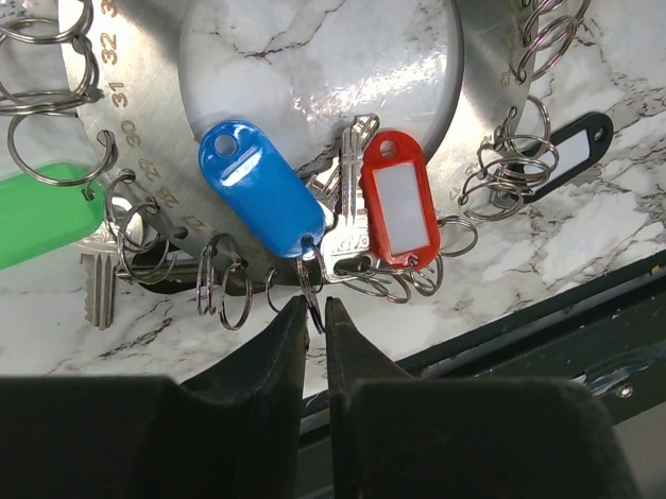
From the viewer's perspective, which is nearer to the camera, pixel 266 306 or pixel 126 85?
pixel 126 85

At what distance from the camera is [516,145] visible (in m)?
0.159

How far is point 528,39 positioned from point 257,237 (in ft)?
0.363

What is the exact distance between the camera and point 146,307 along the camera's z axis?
150mm

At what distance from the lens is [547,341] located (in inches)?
9.30

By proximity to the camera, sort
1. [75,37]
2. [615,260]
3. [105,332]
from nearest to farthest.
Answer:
[75,37]
[105,332]
[615,260]

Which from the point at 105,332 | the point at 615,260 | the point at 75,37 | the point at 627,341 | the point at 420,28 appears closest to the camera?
the point at 75,37

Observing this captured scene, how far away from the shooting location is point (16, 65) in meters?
0.105

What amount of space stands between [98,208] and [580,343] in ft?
0.847

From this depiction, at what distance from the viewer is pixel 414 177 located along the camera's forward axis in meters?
0.143

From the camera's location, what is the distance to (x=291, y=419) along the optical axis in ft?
0.348

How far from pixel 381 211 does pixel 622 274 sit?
0.164m

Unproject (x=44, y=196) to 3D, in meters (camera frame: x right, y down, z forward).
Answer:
(-0.081, -0.015, 0.116)

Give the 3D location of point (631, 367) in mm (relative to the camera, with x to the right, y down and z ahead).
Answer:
(198, 79, 272)

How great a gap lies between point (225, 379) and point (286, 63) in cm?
9.1

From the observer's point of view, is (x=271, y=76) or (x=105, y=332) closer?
(x=271, y=76)

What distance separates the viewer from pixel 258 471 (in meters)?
0.064

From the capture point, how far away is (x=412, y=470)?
0.096 ft

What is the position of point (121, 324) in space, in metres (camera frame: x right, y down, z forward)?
(-0.077, 0.027, 0.150)

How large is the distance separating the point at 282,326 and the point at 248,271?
0.038m

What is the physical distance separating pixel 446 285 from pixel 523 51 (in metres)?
0.096

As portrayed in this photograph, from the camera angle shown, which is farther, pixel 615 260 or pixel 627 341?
pixel 627 341

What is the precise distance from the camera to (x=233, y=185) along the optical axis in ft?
0.407
